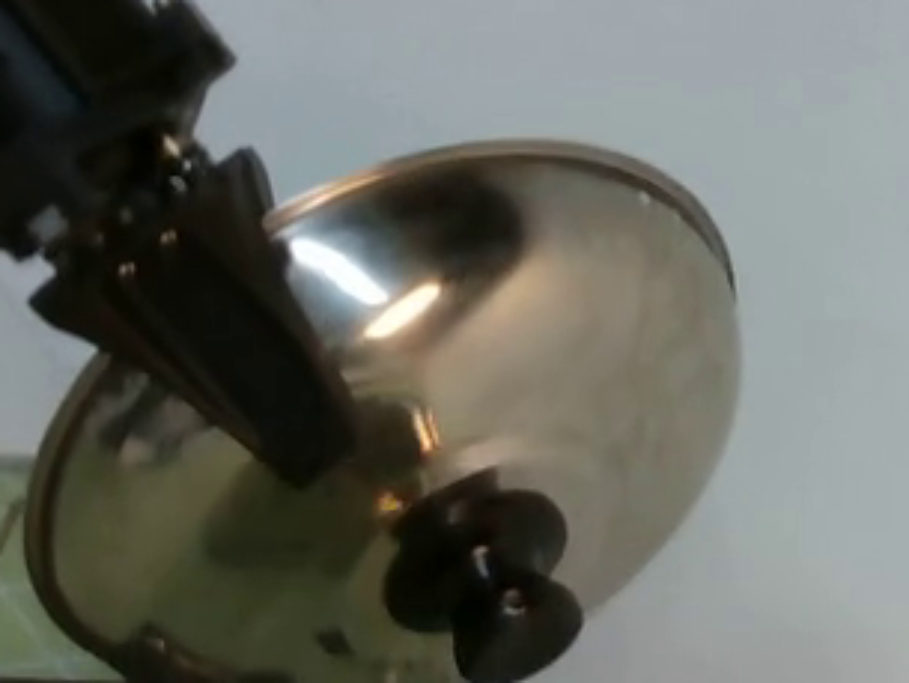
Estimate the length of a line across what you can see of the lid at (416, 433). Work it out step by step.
Real size ≈ 18.6 cm
Endpoints: (124, 674), (694, 204)
Size in pixels = √((694 - 124)² + (674 - 204)²) = 739 px
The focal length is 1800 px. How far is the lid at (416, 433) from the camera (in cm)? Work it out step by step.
Depth = focal length · real size / size in pixels = 1800 · 18.6 / 739 = 45.3 cm
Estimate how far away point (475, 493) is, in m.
0.450
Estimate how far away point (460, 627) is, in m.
0.447
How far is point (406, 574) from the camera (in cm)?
45.3
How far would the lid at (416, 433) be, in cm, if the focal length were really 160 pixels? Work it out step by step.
Depth = focal length · real size / size in pixels = 160 · 18.6 / 739 = 4.0 cm
